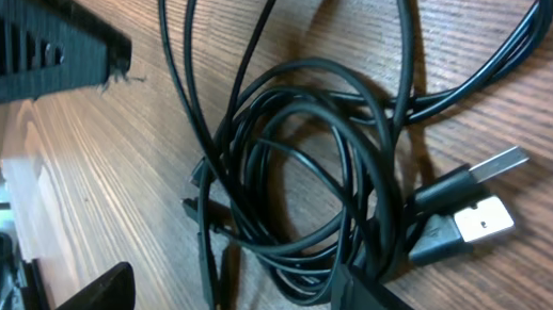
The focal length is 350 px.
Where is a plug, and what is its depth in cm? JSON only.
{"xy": [461, 213], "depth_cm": 10.3}
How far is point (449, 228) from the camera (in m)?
0.10
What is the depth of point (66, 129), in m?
0.41
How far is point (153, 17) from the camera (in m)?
0.26
